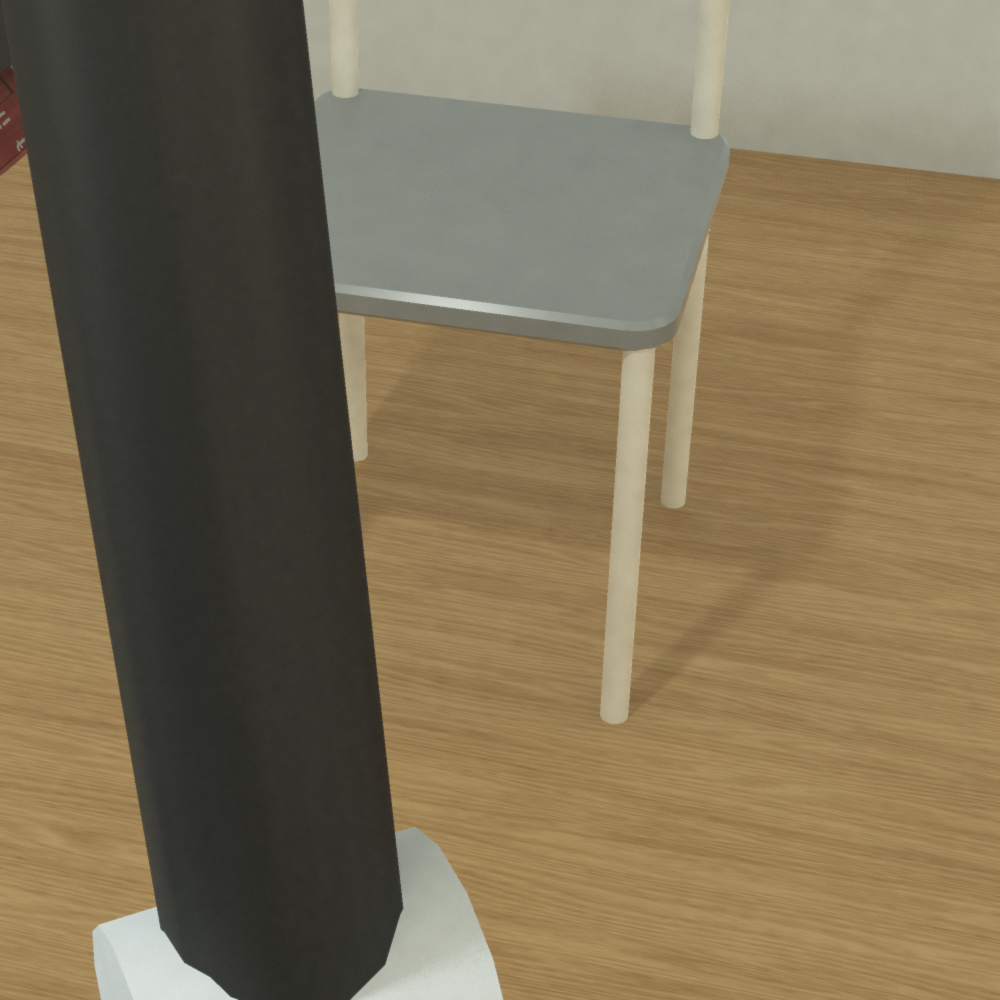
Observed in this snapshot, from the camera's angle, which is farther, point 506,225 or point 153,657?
point 506,225

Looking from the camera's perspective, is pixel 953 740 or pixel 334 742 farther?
pixel 953 740

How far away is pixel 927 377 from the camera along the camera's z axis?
252.3 centimetres

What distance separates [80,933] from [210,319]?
52.90 inches

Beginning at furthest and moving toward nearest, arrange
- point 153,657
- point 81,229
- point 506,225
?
point 506,225, point 153,657, point 81,229

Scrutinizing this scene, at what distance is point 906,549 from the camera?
222.3 centimetres

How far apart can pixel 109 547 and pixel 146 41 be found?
0.466 ft

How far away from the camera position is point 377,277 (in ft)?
5.797

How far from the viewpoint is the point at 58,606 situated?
83.16 inches

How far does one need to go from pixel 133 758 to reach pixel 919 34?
99.91 inches

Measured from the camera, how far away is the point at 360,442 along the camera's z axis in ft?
7.650

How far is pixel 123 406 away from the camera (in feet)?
1.683

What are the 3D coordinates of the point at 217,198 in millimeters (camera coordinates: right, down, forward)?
(-70, -74, 489)

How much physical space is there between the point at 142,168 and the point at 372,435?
6.262 ft

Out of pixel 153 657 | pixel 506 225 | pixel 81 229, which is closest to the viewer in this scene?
pixel 81 229

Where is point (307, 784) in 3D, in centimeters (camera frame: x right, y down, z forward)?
(-5.4, 8.0, 56.0)

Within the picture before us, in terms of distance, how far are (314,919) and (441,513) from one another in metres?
1.689

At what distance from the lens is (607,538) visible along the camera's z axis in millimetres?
2230

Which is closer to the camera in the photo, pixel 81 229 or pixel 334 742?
pixel 81 229

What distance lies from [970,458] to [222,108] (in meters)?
1.995

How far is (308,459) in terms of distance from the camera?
528 mm

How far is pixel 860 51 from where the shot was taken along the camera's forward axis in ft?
9.604

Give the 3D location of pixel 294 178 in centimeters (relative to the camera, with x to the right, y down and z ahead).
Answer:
(-5.2, -8.1, 50.2)
